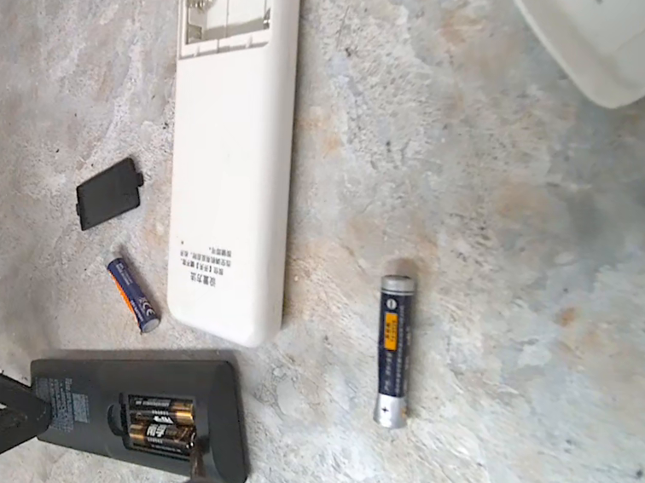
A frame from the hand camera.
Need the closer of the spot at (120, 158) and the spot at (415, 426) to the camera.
The spot at (415, 426).
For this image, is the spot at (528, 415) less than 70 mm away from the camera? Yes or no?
No.
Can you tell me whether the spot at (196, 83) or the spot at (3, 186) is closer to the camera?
The spot at (196, 83).
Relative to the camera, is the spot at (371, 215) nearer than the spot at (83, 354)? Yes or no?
Yes.
